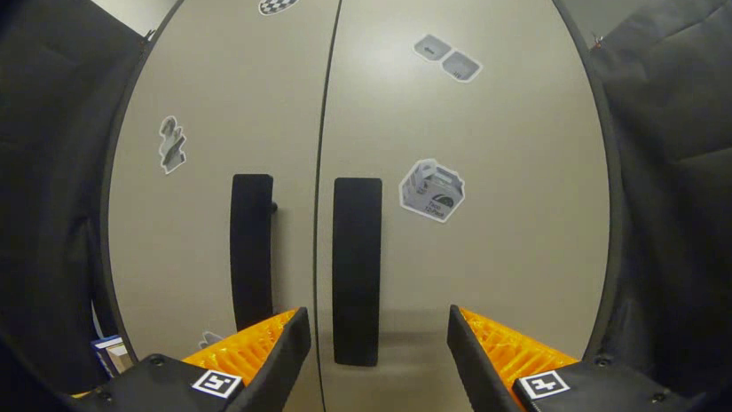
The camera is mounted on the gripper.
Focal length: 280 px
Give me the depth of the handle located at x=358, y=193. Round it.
Around 18 centimetres.
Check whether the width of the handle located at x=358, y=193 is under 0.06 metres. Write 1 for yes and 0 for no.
1
